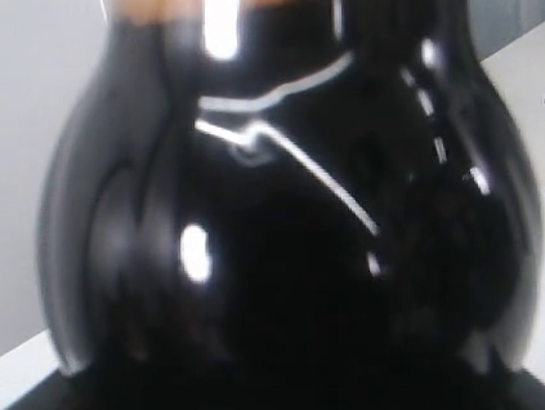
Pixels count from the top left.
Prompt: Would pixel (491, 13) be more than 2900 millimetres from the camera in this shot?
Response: No.

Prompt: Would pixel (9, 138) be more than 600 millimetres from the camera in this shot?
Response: Yes.

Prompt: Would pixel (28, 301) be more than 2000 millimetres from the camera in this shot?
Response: No.

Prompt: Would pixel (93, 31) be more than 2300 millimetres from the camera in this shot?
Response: No.

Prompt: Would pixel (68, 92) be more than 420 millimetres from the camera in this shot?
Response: Yes.

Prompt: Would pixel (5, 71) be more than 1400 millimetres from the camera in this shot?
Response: No.

